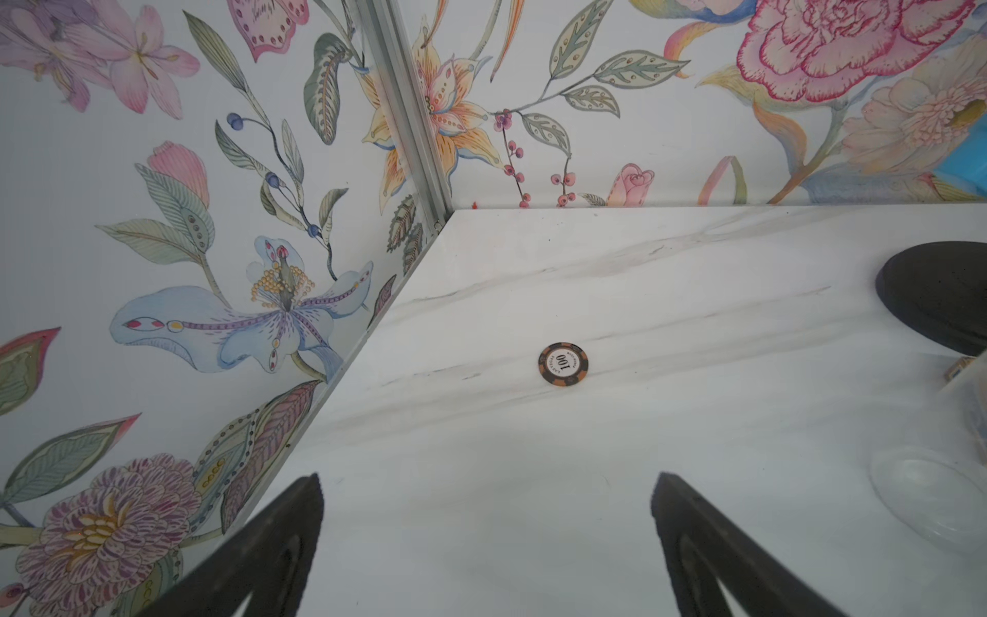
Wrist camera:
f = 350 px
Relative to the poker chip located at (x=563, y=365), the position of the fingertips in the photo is lower.
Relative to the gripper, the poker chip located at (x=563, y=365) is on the right.
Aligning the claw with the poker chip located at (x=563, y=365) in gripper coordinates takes 0.061 meters right and 0.083 meters down.
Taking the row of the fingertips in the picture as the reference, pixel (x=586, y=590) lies below it.
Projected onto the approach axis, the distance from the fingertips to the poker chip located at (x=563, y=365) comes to 0.168 meters.
